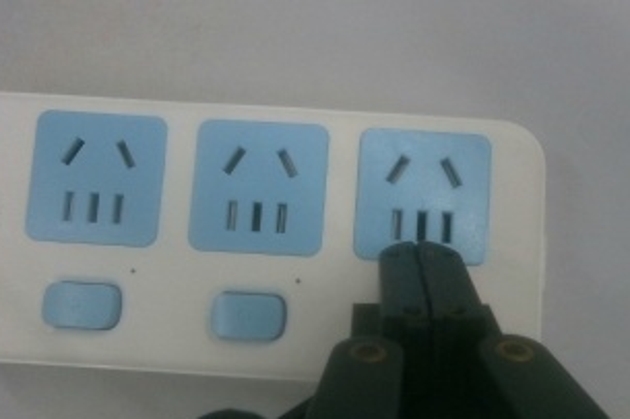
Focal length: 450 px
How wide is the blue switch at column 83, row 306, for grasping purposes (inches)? 0.5 inches, roughly.
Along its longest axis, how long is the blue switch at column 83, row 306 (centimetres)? I'd put the blue switch at column 83, row 306 at 2.0 centimetres.
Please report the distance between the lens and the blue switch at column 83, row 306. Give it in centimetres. 11.1 centimetres from the camera.
